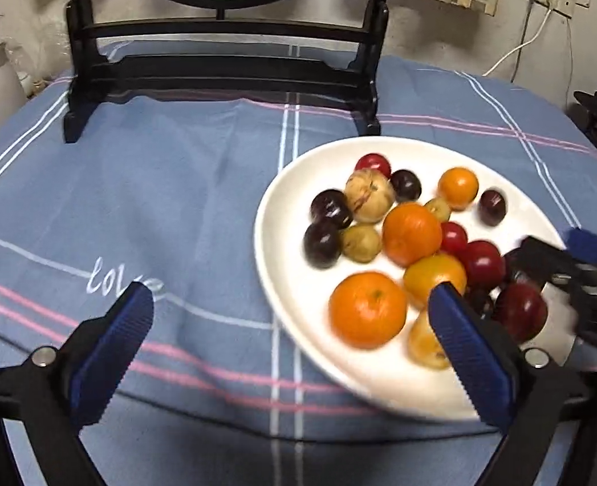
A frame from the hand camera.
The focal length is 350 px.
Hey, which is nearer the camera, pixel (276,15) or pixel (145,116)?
Pixel (145,116).
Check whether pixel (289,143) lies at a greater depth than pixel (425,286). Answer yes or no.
Yes.
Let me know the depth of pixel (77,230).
0.238 m.
